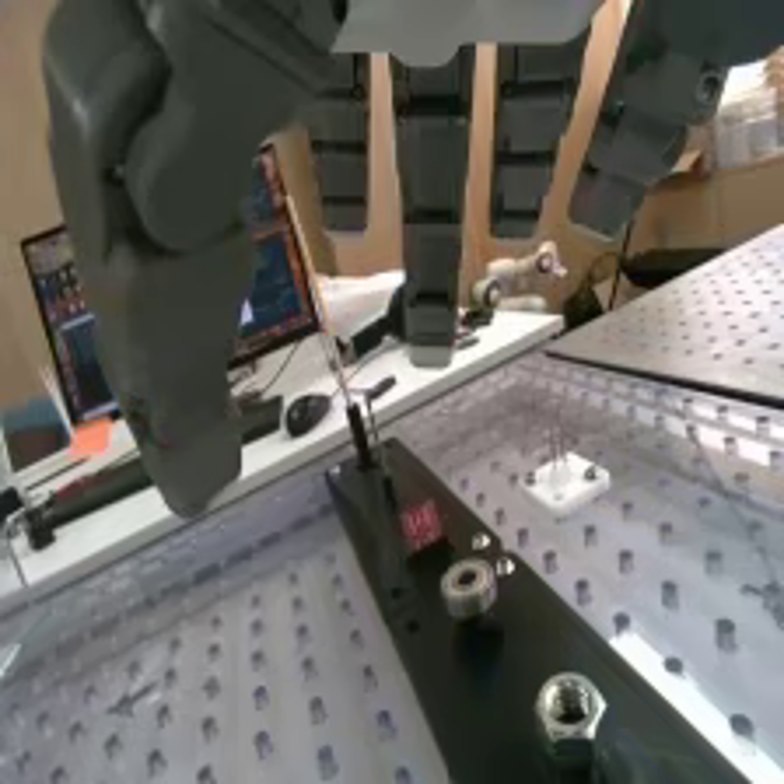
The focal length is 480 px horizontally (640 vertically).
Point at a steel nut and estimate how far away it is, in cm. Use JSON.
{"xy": [568, 708], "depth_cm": 14.5}
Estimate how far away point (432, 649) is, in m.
0.204
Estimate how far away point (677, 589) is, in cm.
19.7
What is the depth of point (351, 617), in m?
0.254
